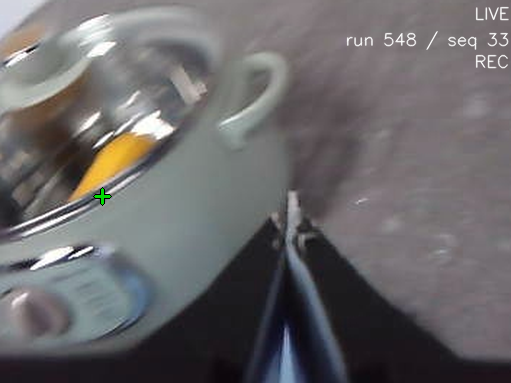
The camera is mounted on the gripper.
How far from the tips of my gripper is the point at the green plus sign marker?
25.2 cm
